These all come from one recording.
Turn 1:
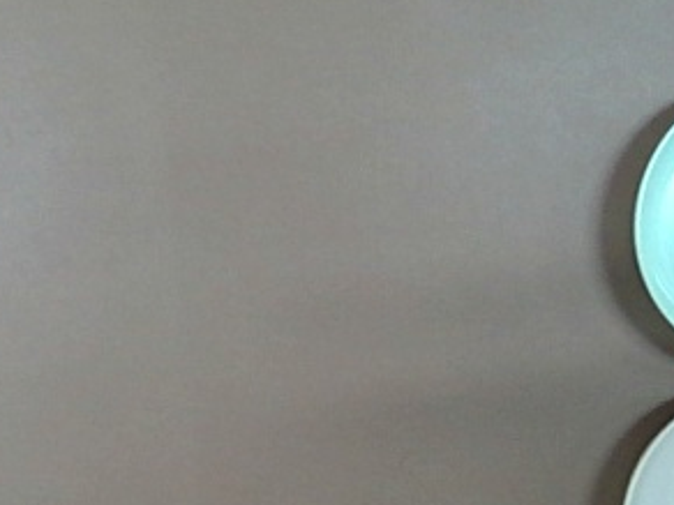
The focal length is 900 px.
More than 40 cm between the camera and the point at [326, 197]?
yes

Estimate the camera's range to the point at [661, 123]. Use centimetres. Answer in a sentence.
Looking through the camera, the point at [661, 123] is about 66.3 cm away.

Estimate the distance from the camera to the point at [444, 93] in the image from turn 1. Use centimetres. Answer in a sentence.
The range from the camera to the point at [444, 93] in the image from turn 1 is 63.5 cm.

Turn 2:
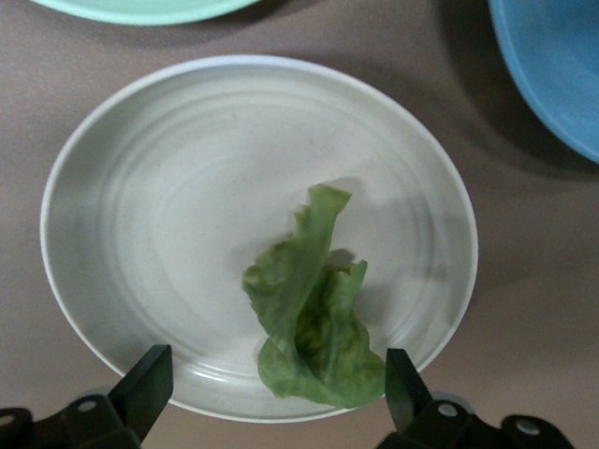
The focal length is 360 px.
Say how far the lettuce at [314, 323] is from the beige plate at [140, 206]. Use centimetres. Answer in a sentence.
Measured point to point, the lettuce at [314, 323] and the beige plate at [140, 206] are 9.8 cm apart.

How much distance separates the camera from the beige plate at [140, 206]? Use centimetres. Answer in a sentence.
The beige plate at [140, 206] appears at a camera distance of 17.1 cm.

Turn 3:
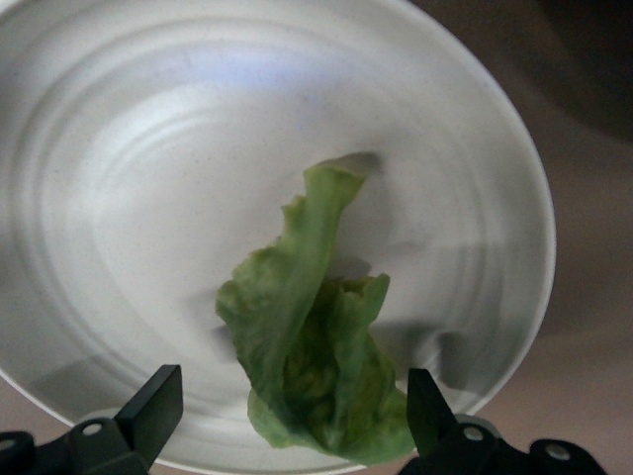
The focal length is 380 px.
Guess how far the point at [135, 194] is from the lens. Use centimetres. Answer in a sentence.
The point at [135, 194] appears at a camera distance of 12.8 cm.

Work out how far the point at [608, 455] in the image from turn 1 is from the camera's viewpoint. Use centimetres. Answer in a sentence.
The depth of the point at [608, 455] in the image from turn 1 is 66.3 cm.

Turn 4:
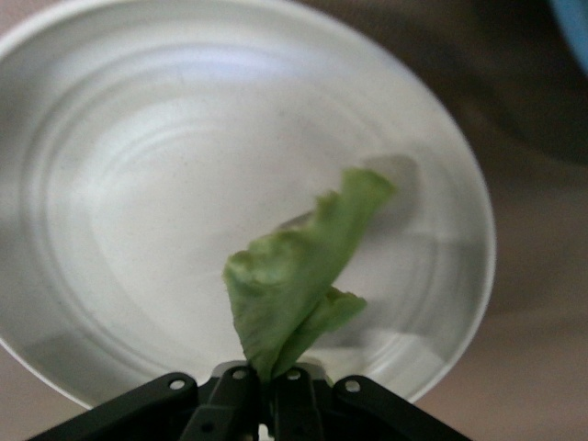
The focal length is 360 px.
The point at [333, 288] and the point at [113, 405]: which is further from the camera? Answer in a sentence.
Of the point at [333, 288] and the point at [113, 405], the more remote from the camera is the point at [333, 288].

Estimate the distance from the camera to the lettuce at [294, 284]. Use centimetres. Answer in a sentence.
Seen from the camera, the lettuce at [294, 284] lies at a depth of 11.7 cm.

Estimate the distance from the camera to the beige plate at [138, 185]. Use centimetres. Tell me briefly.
The depth of the beige plate at [138, 185] is 13.4 cm.

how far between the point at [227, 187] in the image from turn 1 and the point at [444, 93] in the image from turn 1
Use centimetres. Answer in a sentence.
Taking depth into account, the point at [227, 187] in the image from turn 1 and the point at [444, 93] in the image from turn 1 are 16.1 cm apart.

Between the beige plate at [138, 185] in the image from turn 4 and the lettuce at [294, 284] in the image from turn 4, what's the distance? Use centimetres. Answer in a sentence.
The 3D distance between the beige plate at [138, 185] in the image from turn 4 and the lettuce at [294, 284] in the image from turn 4 comes to 7.1 cm.

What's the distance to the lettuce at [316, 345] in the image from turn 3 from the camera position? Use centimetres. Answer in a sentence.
The lettuce at [316, 345] in the image from turn 3 appears at a camera distance of 11.9 cm.

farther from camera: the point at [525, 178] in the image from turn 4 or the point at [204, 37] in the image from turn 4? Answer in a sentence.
When the point at [525, 178] in the image from turn 4 and the point at [204, 37] in the image from turn 4 are compared by camera distance, the farther is the point at [525, 178] in the image from turn 4.

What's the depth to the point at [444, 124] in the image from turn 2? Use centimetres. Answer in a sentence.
The camera sees the point at [444, 124] in the image from turn 2 at a depth of 15.5 cm.

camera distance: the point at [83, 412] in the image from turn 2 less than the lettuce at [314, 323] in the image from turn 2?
yes

